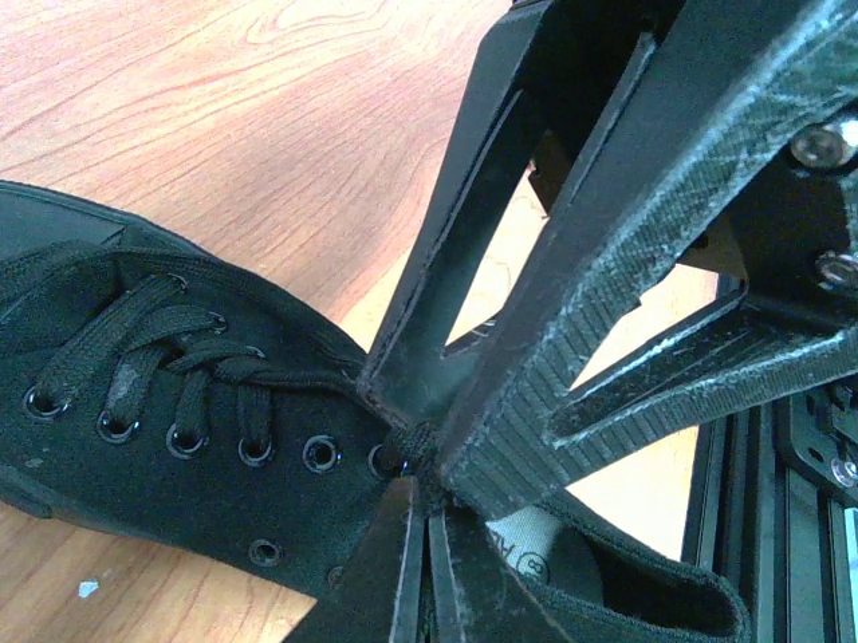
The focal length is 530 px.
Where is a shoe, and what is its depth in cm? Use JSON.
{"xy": [182, 411], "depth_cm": 12.7}
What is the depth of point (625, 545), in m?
0.145
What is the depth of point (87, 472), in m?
0.123
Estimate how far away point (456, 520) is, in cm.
7.4
